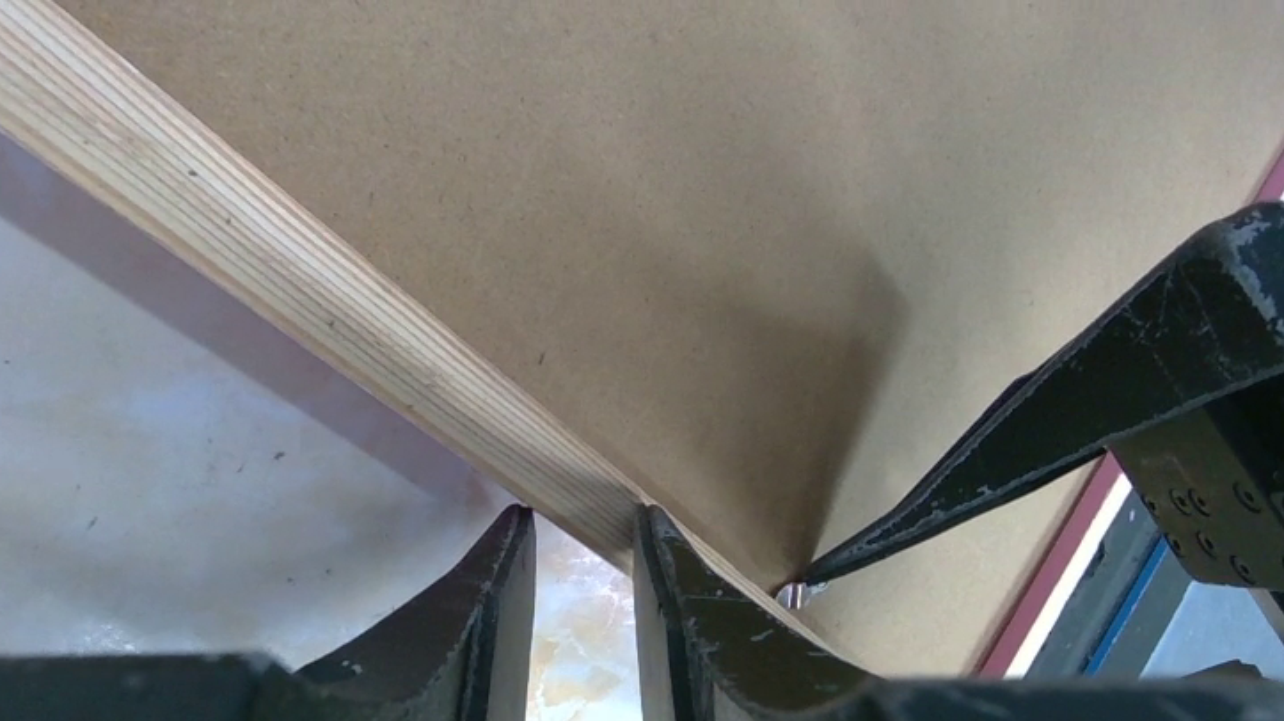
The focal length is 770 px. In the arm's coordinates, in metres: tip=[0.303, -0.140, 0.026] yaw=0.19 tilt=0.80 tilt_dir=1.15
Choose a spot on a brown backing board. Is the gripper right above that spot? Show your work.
Brown backing board: at (766, 217)
Spot straight below the gripper: (582, 525)
Gap right in the image: about 0.049 m
Gap up in the image: about 0.059 m
Image right, in the arm's axes = (cos(yaw), sin(yaw)) = (cos(0.19), sin(0.19)) = (0.982, 0.189)
Image up, in the arm's axes = (-sin(yaw), cos(yaw)) = (-0.189, 0.982)
Move = gap right * image right + gap up * image up = 0.049 * (0.982, 0.189) + 0.059 * (-0.189, 0.982) = (0.037, 0.067) m
New position = tip + move = (0.303, -0.140) + (0.037, 0.067) = (0.340, -0.073) m
Length of the move = sqrt(0.037^2 + 0.067^2) = 0.077 m
Lined up (within 0.02 m)? 0.077 >= 0.02, so no
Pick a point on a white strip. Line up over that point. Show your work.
White strip: at (1032, 647)
Spot straight below the gripper: (582, 525)
Gap right in the image: about 0.196 m
Gap up in the image: about -0.089 m
Image right, in the arm's axes = (cos(yaw), sin(yaw)) = (cos(0.19), sin(0.19)) = (0.982, 0.189)
Image up, in the arm's axes = (-sin(yaw), cos(yaw)) = (-0.189, 0.982)
Move = gap right * image right + gap up * image up = 0.196 * (0.982, 0.189) + (-0.089) * (-0.189, 0.982) = (0.209, -0.050) m
New position = tip + move = (0.303, -0.140) + (0.209, -0.050) = (0.512, -0.190) m
Length of the move = sqrt(0.209^2 + (-0.050)^2) = 0.215 m
Already lined up (within 0.02 m)? 0.215 >= 0.02, so no
